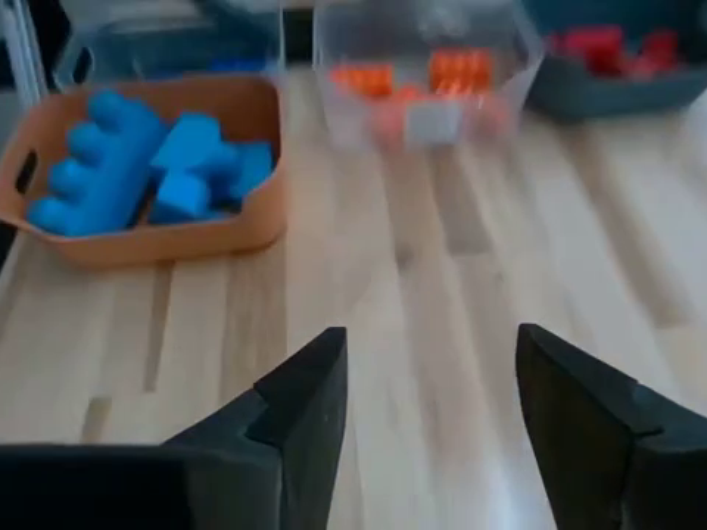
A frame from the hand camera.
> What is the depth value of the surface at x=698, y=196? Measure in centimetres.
40.4 cm.
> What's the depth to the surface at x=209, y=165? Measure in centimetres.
37.6 cm.
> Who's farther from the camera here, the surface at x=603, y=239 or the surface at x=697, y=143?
The surface at x=697, y=143.
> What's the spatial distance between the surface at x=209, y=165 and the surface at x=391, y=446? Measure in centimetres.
24.6 cm.
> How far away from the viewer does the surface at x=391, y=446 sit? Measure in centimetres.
29.9 cm.
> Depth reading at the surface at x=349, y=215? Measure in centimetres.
41.4 cm.
